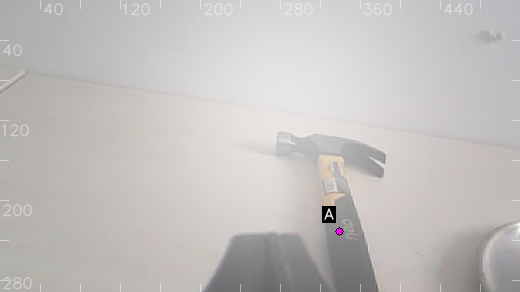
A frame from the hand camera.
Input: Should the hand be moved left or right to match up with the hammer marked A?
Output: right
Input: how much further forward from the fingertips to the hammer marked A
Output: approximately 30.3 centimeters
